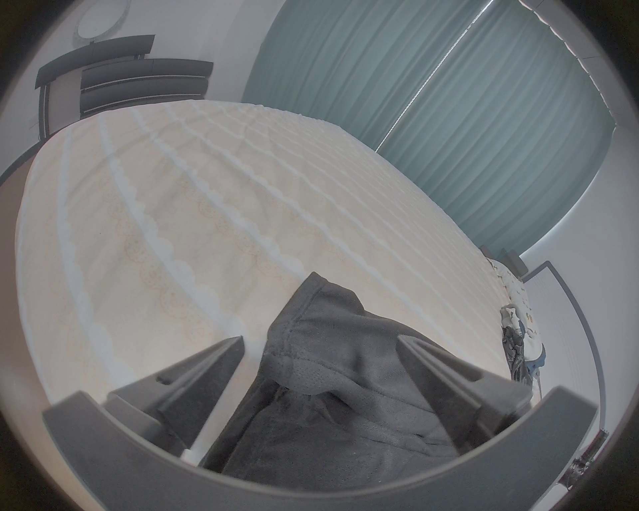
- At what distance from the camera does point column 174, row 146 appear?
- Somewhere near 180 millimetres.
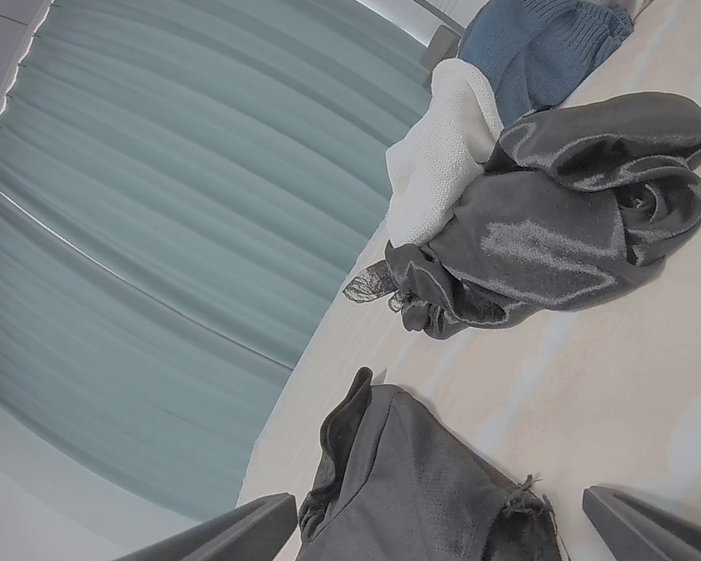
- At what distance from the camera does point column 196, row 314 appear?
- Somewhere near 1637 millimetres.
